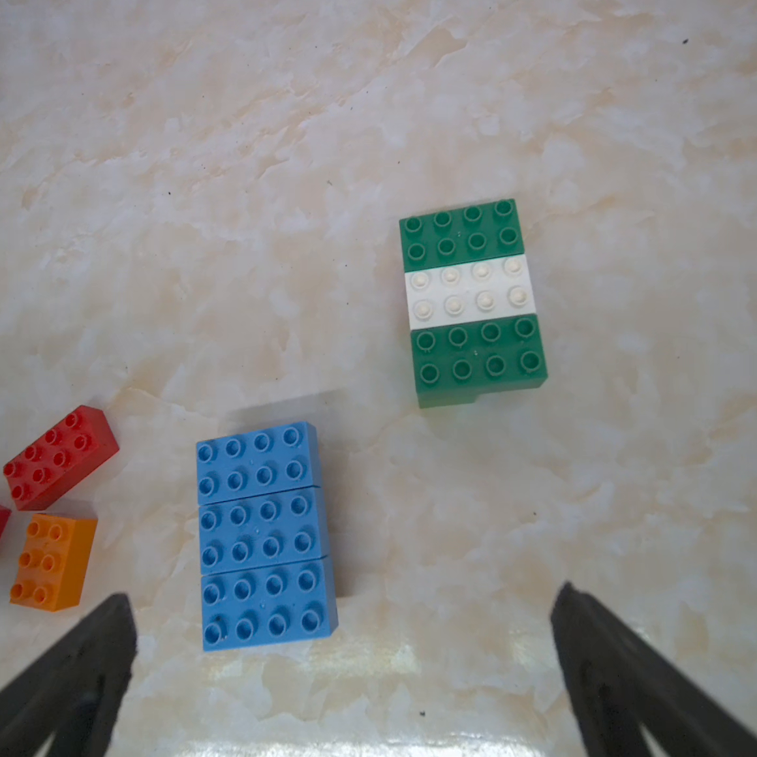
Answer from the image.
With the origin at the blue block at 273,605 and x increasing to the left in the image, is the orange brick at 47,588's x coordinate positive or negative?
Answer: Positive.
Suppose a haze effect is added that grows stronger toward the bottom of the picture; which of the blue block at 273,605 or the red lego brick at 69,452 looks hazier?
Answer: The blue block.
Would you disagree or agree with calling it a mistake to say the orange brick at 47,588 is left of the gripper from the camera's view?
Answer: Disagree.
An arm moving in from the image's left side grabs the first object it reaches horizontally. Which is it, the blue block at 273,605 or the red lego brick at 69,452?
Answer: The red lego brick.
